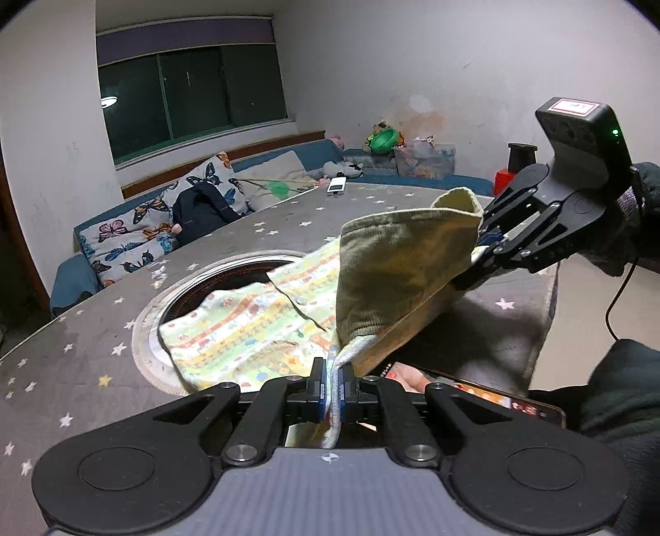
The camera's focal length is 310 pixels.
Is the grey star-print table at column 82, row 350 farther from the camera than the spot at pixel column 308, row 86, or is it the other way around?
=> The spot at pixel column 308, row 86
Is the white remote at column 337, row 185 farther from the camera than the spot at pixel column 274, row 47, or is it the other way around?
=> The spot at pixel column 274, row 47
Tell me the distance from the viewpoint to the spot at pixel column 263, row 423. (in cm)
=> About 7.3 cm
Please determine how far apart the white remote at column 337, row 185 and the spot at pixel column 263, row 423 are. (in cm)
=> About 83.8 cm
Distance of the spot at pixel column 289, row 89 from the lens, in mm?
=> About 2802 mm
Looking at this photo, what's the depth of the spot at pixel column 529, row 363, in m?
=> About 0.227 m
